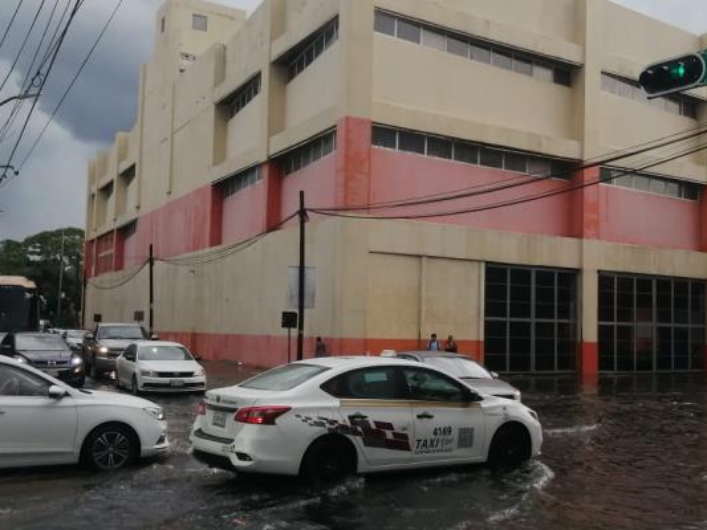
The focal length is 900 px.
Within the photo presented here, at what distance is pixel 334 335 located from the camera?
30.7 metres

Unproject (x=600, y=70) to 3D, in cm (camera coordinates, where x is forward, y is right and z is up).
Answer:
(3666, 1024, 809)

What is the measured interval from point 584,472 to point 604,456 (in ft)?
5.18

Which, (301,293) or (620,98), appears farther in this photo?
(620,98)

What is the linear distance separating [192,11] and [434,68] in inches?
1214

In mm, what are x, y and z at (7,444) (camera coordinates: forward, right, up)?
(10134, -3723, -1943)

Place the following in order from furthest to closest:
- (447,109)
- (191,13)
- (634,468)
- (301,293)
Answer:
(191,13), (447,109), (301,293), (634,468)

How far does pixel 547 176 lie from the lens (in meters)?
35.8

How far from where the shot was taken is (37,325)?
46.7 m

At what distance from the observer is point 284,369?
419 inches

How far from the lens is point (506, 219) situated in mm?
34718

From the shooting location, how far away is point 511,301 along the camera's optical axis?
34328 mm

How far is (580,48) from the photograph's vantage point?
36189 millimetres

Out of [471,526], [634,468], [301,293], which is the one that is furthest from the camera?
[301,293]

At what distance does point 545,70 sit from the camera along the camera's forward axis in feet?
119

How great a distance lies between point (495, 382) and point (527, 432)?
5.03 m

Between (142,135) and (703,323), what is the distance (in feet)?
124

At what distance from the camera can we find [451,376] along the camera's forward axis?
35.1 feet

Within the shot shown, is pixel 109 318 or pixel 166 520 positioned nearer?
pixel 166 520

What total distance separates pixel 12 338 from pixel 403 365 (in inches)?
598

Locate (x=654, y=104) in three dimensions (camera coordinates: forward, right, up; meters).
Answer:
(39.27, 13.46, 7.23)

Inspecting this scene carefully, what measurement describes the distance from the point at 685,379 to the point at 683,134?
11891 millimetres

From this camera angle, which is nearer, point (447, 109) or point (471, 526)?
point (471, 526)
